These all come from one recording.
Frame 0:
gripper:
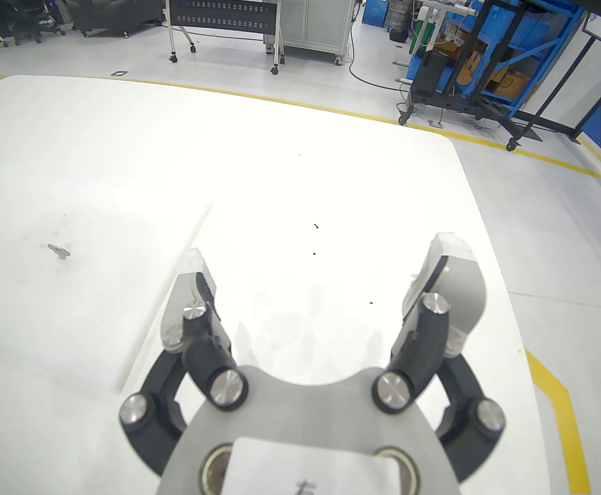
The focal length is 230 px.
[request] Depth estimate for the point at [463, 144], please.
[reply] 171 cm
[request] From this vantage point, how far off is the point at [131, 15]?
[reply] 279 cm
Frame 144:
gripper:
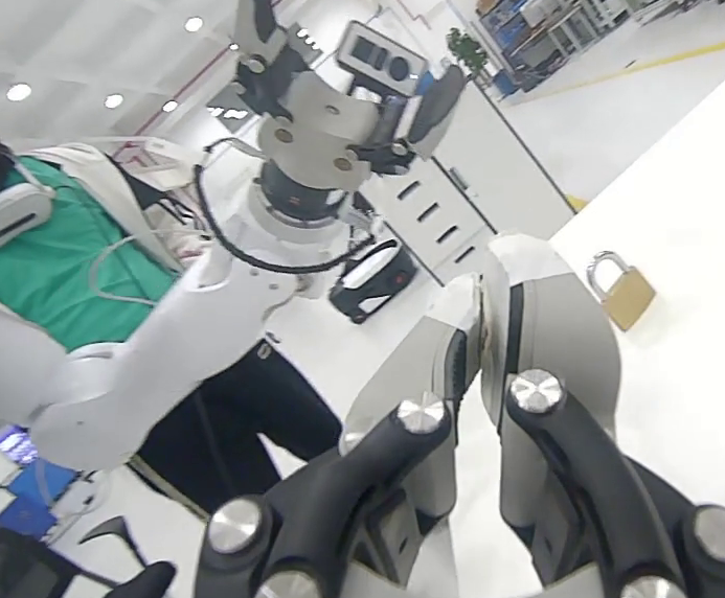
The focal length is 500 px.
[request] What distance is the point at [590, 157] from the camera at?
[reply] 287 cm
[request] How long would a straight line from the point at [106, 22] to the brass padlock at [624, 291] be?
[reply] 598 cm
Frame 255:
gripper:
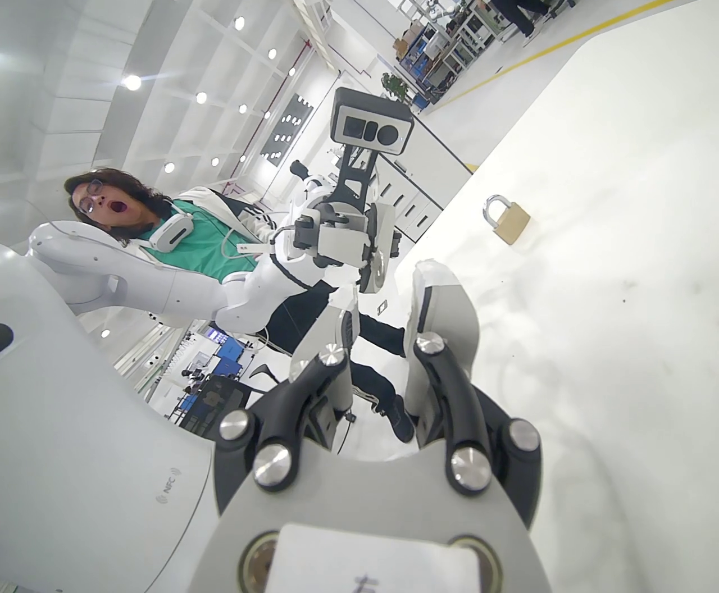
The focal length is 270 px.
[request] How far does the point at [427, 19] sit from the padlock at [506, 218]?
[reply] 656 cm
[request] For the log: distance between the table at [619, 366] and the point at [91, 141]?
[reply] 504 cm
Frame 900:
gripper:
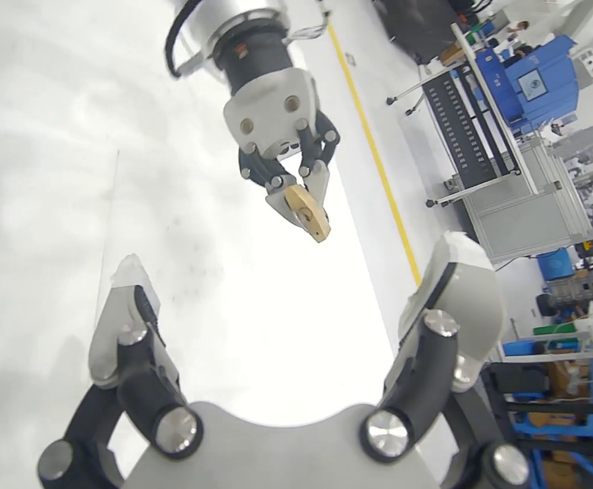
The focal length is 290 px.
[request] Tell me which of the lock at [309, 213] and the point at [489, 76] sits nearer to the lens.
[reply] the lock at [309, 213]
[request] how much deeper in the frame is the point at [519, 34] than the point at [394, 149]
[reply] 224 cm
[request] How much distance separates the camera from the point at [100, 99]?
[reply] 33 cm
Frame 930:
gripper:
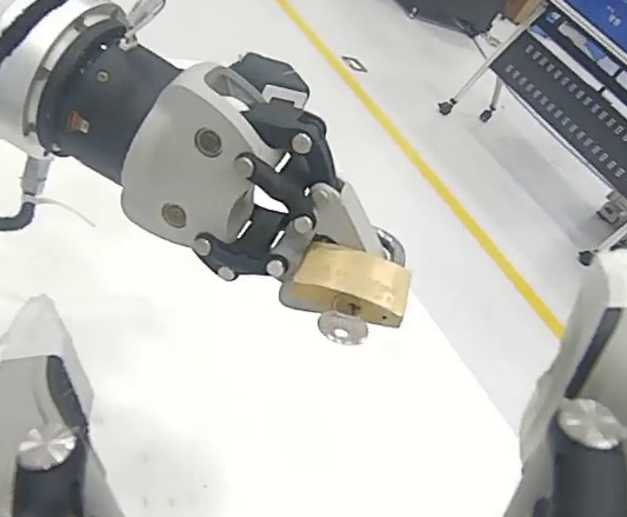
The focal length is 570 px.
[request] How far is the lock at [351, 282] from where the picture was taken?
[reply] 24 cm
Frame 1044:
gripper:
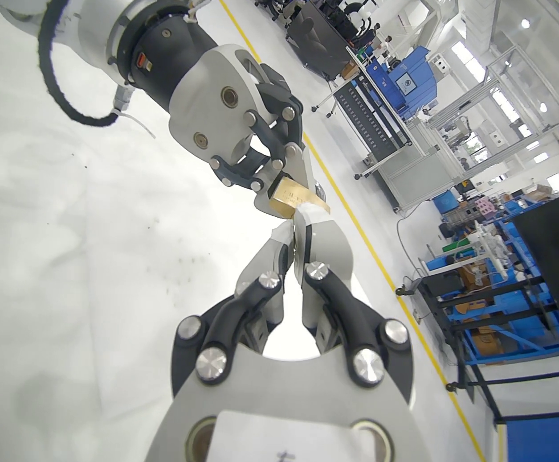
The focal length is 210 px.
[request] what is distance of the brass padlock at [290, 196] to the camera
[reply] 15 cm
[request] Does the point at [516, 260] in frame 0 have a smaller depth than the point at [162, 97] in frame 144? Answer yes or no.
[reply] yes
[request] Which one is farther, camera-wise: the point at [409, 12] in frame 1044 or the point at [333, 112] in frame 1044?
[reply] the point at [409, 12] in frame 1044
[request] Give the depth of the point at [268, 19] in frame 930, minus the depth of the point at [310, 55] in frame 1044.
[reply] -65 cm
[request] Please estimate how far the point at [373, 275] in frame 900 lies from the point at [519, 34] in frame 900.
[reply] 594 cm
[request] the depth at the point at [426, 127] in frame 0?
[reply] 179 cm
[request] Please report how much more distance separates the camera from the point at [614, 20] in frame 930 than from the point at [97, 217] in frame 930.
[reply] 196 cm
